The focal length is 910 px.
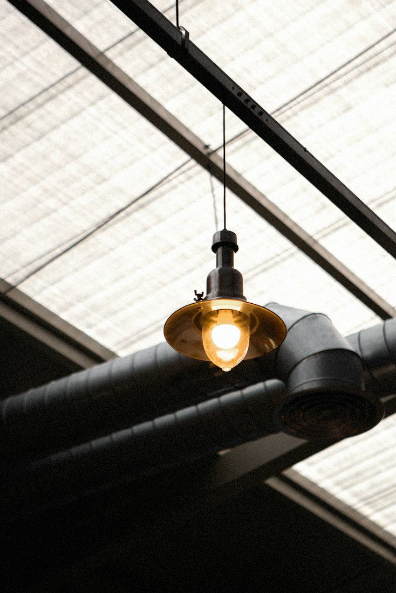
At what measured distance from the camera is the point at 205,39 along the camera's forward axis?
9242mm

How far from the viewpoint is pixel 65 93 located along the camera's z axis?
31.2 feet

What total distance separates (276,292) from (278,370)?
10.6ft

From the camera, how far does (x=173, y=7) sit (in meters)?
8.85

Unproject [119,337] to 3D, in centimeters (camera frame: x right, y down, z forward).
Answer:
(-106, 55, 1222)

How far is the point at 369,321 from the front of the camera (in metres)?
12.2

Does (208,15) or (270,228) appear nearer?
(208,15)

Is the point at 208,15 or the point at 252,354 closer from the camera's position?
the point at 252,354

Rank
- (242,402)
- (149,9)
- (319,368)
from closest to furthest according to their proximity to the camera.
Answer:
1. (149,9)
2. (319,368)
3. (242,402)

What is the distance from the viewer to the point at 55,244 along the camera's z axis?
10.9 metres

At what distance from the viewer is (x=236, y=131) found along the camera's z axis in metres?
10.1

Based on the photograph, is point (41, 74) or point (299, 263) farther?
point (299, 263)

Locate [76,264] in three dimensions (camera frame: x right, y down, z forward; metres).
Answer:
(-1.49, -0.40, 11.13)

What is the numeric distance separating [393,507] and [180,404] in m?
8.11

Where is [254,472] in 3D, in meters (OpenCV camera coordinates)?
(0.80, 2.49, 12.79)

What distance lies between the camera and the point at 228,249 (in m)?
6.03

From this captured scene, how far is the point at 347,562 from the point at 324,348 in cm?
1038

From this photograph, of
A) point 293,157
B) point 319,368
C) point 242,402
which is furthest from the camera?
point 242,402

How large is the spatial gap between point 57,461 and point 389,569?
29.4 feet

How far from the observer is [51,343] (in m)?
11.9

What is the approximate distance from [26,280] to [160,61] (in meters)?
3.45

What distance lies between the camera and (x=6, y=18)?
885 centimetres

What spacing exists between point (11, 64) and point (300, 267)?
14.3ft
